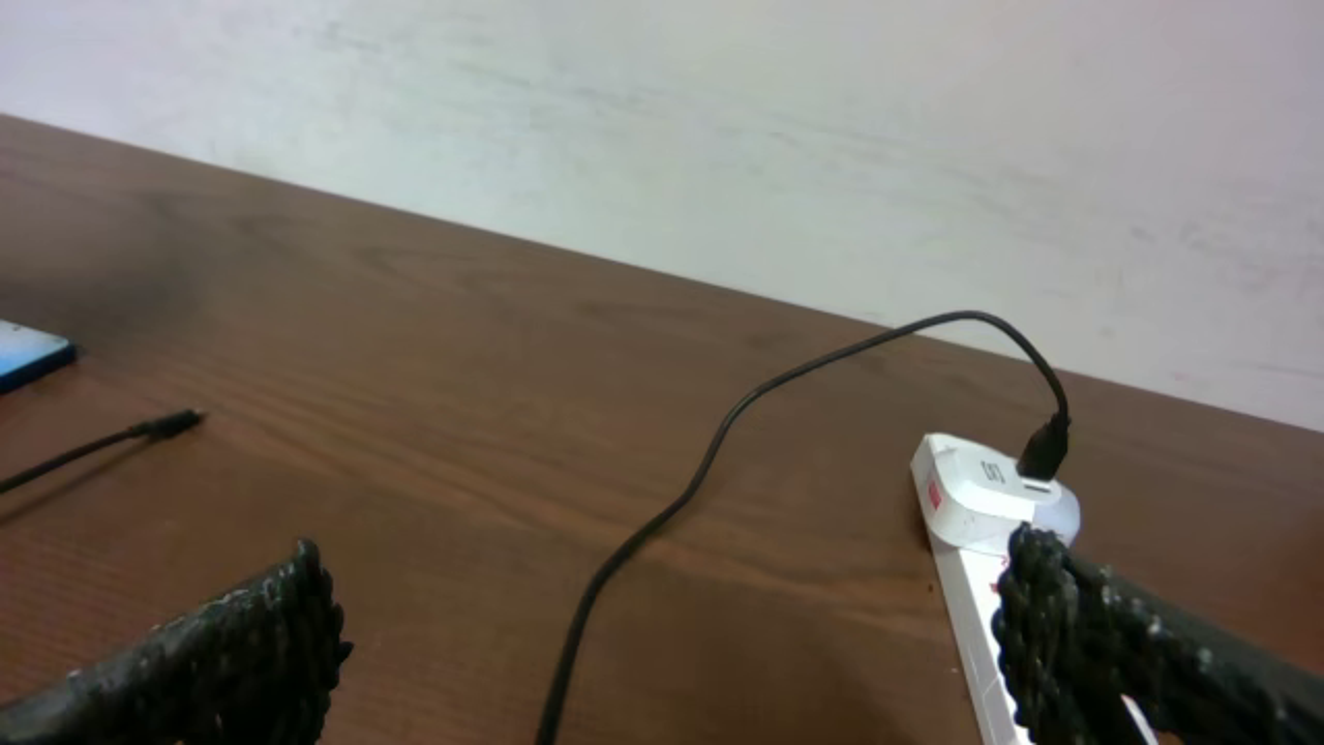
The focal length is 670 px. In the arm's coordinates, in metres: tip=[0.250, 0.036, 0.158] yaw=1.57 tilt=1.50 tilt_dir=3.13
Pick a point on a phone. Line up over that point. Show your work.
Phone: at (38, 352)
Going straight down, the gripper lands: below the image
Gap right in the image ~ -0.321 m
Gap up in the image ~ 0.252 m
Image right, in the arm's axes = (cos(yaw), sin(yaw)) = (cos(1.57), sin(1.57)) = (0.001, 1.000)
Image up, in the arm's axes = (-sin(yaw), cos(yaw)) = (-1.000, 0.001)
Move = gap right * image right + gap up * image up = -0.321 * (0.001, 1.000) + 0.252 * (-1.000, 0.001) = (-0.252, -0.321) m
Target = tip + move = (0.250, 0.036) + (-0.252, -0.321) = (-0.002, -0.285) m
Length of the move = sqrt((-0.252)**2 + (-0.321)**2) = 0.408 m
Already lined up (within 0.02 m)? 0.408 >= 0.02, so no
